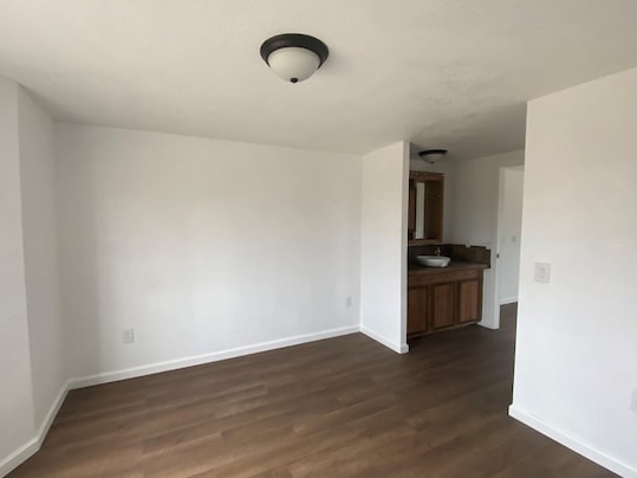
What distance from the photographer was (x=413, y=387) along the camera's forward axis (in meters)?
2.66

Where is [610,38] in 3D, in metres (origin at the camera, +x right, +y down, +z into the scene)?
(1.32, -0.91, 1.40)

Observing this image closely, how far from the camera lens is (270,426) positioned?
2145 mm

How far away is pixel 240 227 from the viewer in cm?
312

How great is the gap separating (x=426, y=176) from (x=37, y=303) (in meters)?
4.23

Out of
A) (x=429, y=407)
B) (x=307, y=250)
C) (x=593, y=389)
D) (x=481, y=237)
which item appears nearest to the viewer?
(x=593, y=389)

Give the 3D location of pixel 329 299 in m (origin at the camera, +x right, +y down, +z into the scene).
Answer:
(0.12, 0.75, 3.70)

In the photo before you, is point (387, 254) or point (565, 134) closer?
point (565, 134)

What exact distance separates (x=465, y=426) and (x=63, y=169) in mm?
3713

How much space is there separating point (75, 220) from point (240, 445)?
2.24 m

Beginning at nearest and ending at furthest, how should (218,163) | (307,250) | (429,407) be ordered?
(429,407) → (218,163) → (307,250)

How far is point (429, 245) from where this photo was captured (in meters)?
4.48

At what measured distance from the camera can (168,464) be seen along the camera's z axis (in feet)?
5.88

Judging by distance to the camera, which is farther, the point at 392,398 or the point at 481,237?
the point at 481,237

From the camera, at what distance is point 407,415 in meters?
2.28

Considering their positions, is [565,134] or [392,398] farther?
[392,398]

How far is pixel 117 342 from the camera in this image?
8.80 ft

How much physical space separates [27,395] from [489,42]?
3.19 m

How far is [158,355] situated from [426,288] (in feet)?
10.0

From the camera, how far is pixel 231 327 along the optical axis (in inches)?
124

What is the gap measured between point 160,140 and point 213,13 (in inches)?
73.9

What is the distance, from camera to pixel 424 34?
133cm

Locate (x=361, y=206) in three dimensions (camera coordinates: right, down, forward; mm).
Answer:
(533, -414, 3820)
